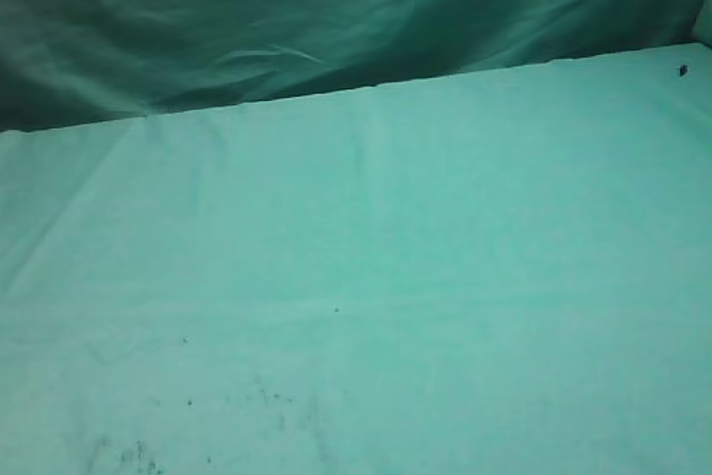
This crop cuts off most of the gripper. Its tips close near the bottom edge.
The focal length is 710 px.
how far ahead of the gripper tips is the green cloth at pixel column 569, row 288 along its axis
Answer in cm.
25.5

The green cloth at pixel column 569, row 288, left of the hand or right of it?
right

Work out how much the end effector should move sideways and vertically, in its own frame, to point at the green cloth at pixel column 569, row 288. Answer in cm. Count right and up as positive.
9.1, -7.0

